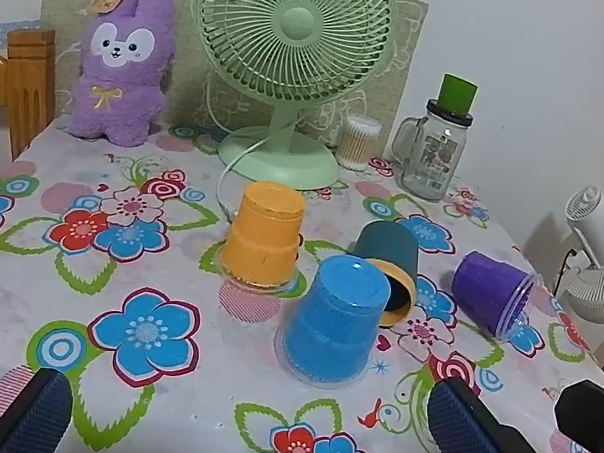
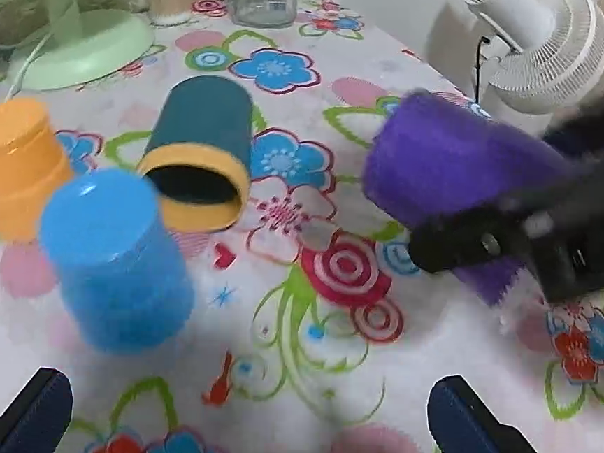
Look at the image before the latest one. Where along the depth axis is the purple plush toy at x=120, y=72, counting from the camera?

approximately 52.3 cm

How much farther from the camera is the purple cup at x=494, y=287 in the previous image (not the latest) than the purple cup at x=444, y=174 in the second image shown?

22.9 cm

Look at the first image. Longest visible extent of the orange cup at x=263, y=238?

approximately 9.1 cm

